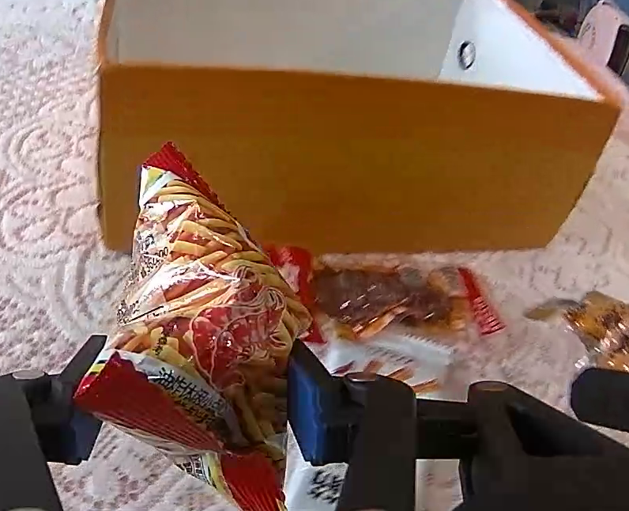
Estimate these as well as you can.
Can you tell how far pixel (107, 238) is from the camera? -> 292 millimeters
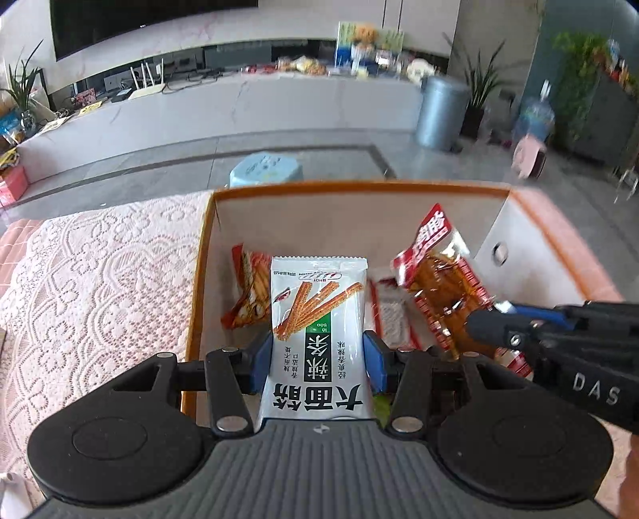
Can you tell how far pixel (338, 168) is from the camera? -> 1228 millimeters
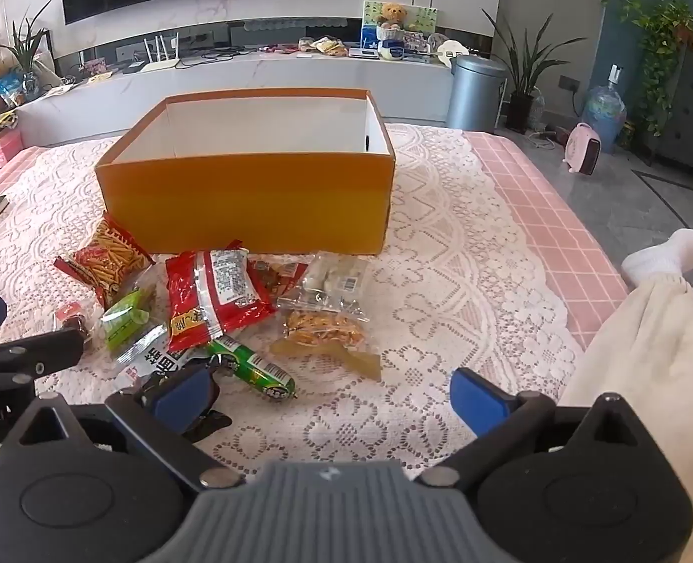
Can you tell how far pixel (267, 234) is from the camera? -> 364 millimeters
